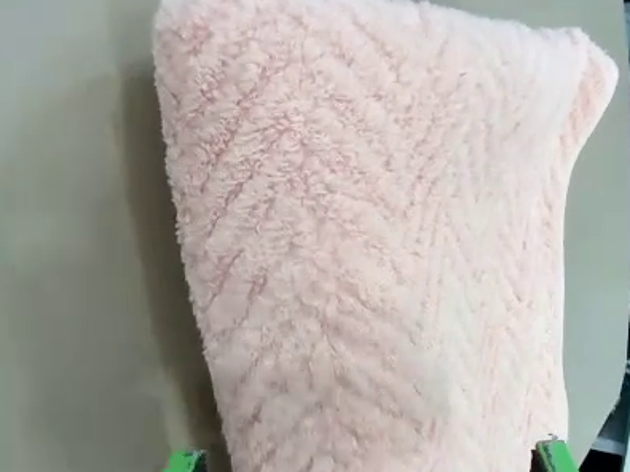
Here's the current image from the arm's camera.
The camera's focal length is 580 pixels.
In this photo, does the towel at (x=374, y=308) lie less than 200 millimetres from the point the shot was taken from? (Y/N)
Y.
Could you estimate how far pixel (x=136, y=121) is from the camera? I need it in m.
0.146 metres.
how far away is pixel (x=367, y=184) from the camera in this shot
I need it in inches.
4.9 inches.
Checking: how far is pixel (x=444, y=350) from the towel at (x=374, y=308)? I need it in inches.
1.2 inches.
